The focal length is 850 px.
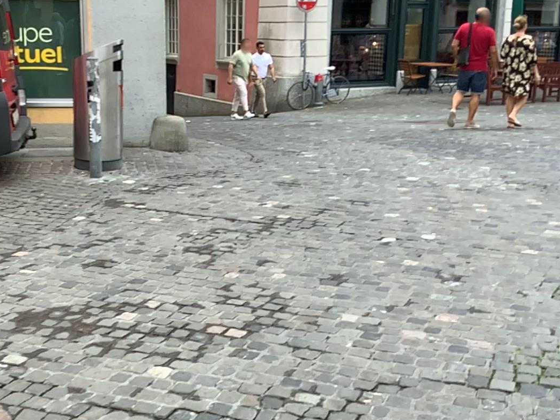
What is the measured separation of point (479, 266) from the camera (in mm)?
5093

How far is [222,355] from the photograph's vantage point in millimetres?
3781

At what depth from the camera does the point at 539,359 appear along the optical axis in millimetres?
3778

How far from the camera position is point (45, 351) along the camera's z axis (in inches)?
149

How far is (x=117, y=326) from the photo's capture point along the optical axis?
13.5 ft

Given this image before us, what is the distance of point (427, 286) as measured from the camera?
4.74 metres
